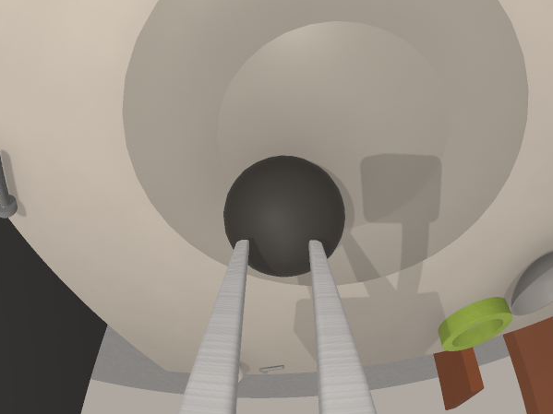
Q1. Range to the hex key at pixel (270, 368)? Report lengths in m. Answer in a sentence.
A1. Seen from the camera, the hex key at pixel (270, 368) lies at a depth of 0.416 m.

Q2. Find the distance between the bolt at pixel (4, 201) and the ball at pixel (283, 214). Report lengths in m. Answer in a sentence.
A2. From the bolt at pixel (4, 201) to the ball at pixel (283, 214) it is 0.248 m.

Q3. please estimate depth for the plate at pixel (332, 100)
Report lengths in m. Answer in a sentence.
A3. In camera coordinates, the plate at pixel (332, 100) has a depth of 0.153 m.

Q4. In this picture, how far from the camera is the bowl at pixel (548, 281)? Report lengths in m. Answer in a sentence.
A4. In this image, the depth of the bowl at pixel (548, 281) is roughly 0.268 m.

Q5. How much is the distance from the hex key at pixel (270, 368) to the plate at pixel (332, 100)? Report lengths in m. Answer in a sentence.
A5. The hex key at pixel (270, 368) and the plate at pixel (332, 100) are 0.401 m apart.

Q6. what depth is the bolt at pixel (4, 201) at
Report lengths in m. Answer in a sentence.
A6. The bolt at pixel (4, 201) is at a depth of 0.190 m.

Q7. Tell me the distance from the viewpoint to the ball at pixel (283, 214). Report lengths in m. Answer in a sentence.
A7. Seen from the camera, the ball at pixel (283, 214) lies at a depth of 0.130 m.

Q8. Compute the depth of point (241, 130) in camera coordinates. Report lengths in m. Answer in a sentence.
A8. Measured from the camera, point (241, 130) is 0.166 m away.

